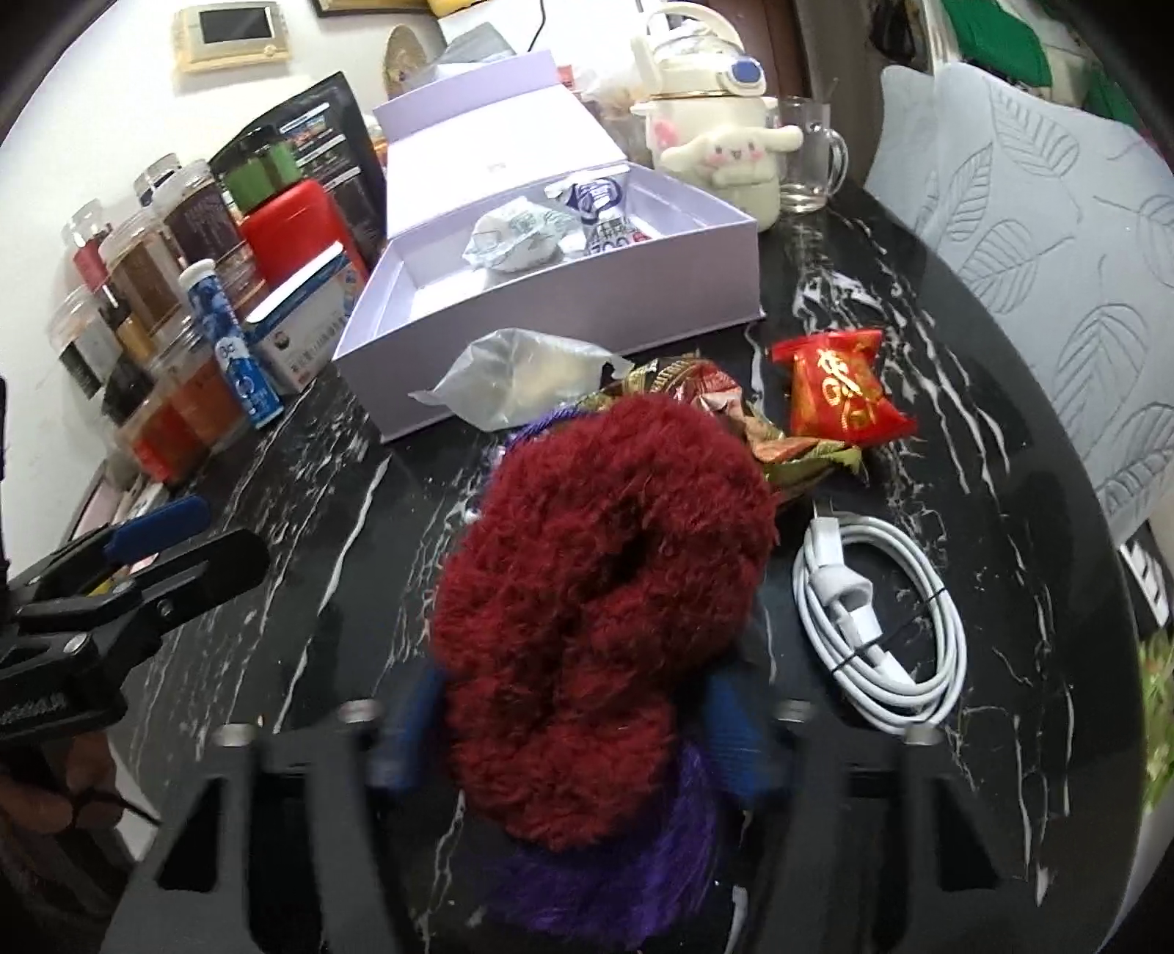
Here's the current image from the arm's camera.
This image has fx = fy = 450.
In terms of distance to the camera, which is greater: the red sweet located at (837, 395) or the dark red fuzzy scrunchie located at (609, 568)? the red sweet
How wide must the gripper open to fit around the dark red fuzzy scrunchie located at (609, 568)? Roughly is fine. 0.05 metres
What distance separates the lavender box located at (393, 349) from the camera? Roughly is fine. 0.19 metres
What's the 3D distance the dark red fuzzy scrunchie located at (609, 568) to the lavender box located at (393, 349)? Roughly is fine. 0.17 metres
